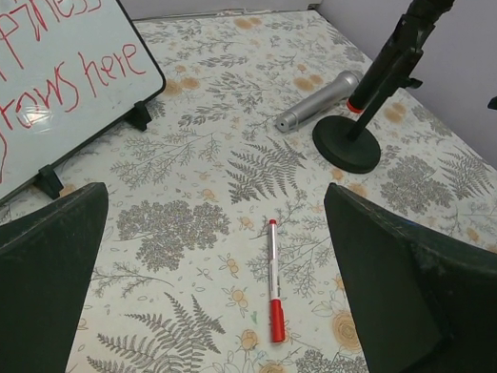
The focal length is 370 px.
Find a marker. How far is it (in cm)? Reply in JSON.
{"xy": [277, 318], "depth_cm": 38.1}
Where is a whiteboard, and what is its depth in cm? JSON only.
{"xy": [38, 58], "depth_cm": 42.3}
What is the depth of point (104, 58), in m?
0.48
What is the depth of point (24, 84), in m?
0.41
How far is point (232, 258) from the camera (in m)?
0.42
